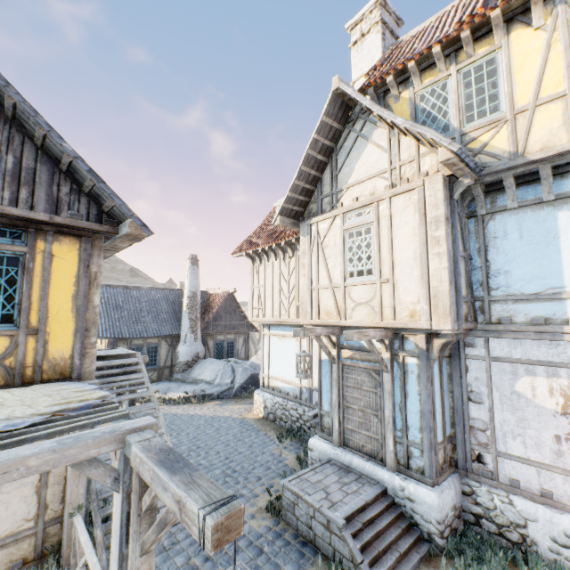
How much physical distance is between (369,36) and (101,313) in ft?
57.9

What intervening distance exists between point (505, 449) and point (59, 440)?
7.16 m

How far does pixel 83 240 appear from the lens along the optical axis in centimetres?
557

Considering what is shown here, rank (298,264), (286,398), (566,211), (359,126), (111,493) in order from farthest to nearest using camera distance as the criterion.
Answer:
(286,398) > (298,264) > (359,126) > (111,493) > (566,211)

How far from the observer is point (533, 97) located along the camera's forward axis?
506 centimetres

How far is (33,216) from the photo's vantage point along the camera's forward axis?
487 cm

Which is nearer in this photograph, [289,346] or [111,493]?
[111,493]

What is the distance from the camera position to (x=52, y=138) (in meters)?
4.68

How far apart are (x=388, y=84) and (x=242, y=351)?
18.0 meters

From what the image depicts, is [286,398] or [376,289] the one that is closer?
[376,289]

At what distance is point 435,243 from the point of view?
219 inches

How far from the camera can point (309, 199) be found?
8.60 metres

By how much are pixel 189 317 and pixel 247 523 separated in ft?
43.2

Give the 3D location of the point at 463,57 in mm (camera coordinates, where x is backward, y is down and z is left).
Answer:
(-5941, -4744, -3723)

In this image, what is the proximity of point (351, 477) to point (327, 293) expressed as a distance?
4.22 m

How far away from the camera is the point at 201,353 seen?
17734 millimetres

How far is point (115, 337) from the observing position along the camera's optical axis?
604 inches

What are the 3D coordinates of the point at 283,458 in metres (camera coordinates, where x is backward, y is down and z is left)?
(-8.55, 5.19, 0.04)

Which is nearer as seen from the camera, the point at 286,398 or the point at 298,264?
the point at 298,264

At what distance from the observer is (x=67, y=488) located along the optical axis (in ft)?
16.3

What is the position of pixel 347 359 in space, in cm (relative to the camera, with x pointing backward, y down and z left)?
(-719, 188, -158)

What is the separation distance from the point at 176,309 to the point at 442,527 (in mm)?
17598

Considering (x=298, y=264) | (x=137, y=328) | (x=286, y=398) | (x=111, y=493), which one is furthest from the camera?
(x=137, y=328)
